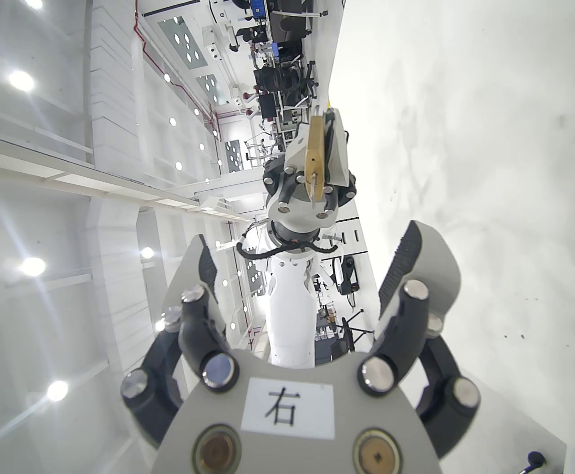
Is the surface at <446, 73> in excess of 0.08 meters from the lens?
yes
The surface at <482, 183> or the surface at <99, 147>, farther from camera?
The surface at <99, 147> sits farther back.
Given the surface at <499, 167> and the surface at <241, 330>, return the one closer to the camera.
The closer one is the surface at <499, 167>.
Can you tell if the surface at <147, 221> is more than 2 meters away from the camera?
yes
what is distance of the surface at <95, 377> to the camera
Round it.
The depth is 2.3 meters.
